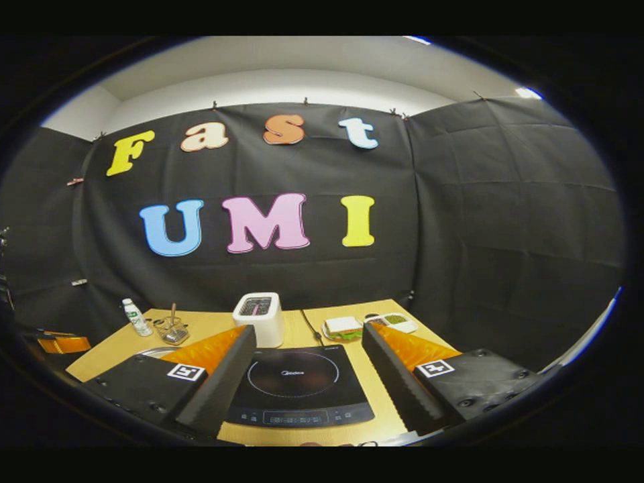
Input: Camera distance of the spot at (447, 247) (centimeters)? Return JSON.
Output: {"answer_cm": 90.8}
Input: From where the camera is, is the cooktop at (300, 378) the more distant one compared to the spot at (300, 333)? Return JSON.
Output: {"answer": false}
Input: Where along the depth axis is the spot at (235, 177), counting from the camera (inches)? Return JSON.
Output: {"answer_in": 33.1}
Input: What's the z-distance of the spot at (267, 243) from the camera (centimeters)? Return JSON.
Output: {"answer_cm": 89.7}
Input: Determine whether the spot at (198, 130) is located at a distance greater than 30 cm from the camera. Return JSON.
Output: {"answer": true}
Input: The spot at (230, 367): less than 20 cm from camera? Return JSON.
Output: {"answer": true}
